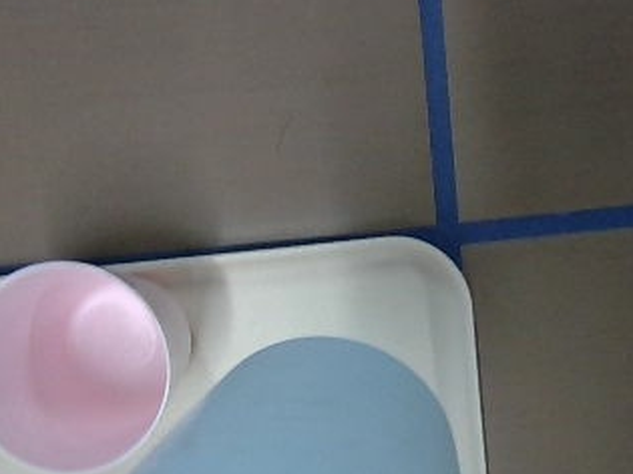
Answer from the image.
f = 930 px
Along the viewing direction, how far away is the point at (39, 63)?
It's roughly 456 mm from the lens.
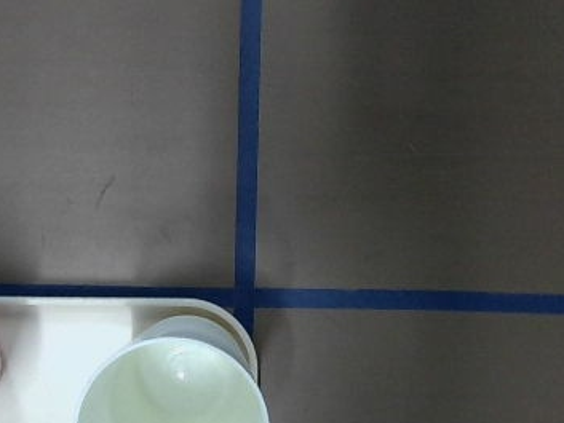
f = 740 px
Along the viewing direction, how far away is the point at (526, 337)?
It's roughly 355 mm from the lens.
